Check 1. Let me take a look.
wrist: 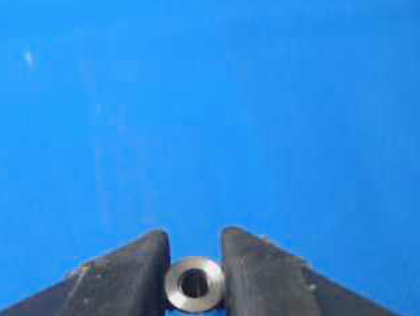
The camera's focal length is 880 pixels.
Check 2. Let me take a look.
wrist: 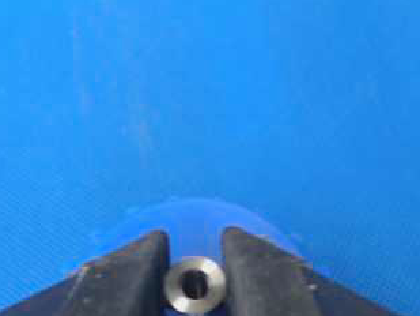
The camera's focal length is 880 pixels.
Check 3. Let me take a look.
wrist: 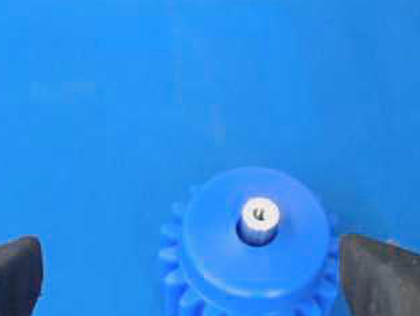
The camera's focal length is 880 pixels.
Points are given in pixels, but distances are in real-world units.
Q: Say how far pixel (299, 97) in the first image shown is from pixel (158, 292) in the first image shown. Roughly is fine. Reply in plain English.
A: Straight-line distance, pixel (299, 97) in the first image shown to pixel (158, 292) in the first image shown: 19 cm.
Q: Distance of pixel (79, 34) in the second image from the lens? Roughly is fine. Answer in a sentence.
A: The picture puts pixel (79, 34) in the second image at a depth of 26 cm.
